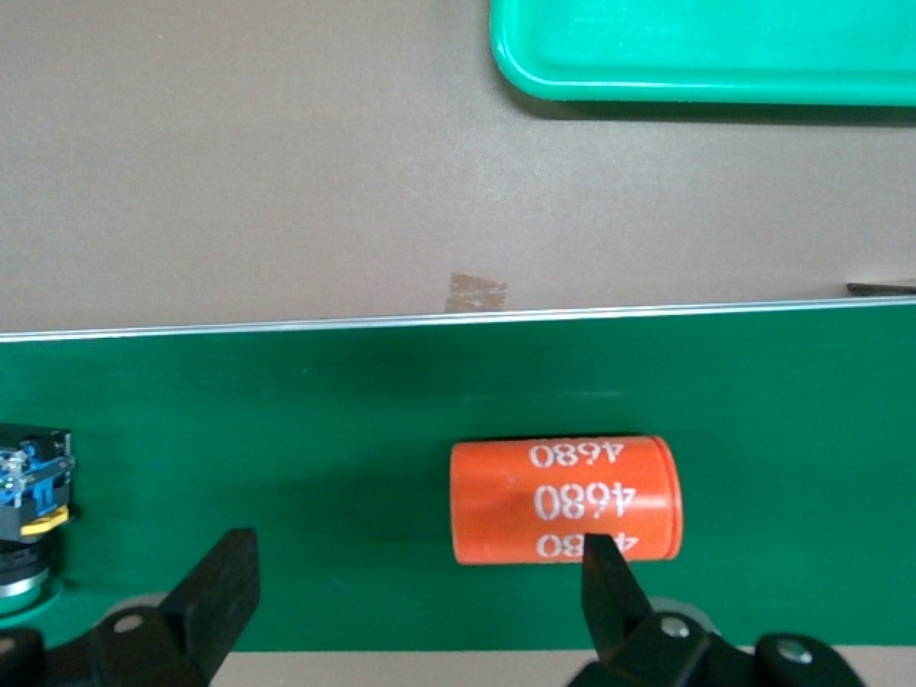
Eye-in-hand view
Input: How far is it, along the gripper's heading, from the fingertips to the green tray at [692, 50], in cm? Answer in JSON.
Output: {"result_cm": 12.1}
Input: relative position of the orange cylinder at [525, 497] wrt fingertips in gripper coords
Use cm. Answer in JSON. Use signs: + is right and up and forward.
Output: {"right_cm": 3.4, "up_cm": 0.1, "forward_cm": 3.7}
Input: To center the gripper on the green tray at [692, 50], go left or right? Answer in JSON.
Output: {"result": "right"}
